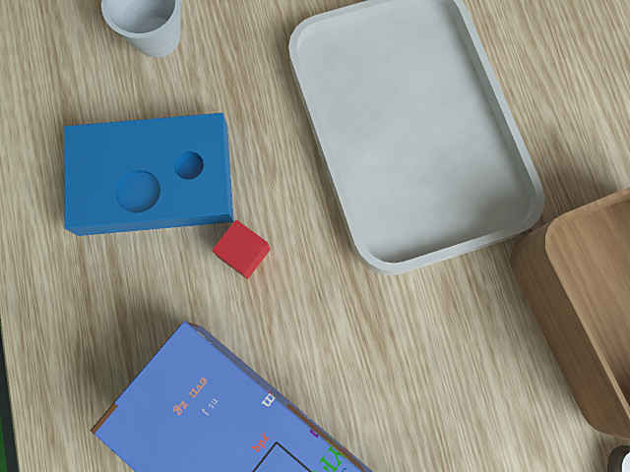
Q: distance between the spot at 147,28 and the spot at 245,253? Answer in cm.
20.6 cm
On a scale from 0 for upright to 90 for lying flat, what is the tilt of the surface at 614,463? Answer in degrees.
0°
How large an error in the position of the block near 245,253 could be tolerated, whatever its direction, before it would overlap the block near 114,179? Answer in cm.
0.7 cm
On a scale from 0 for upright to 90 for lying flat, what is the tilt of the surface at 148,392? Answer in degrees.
90°
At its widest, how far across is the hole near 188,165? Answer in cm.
2.1 cm
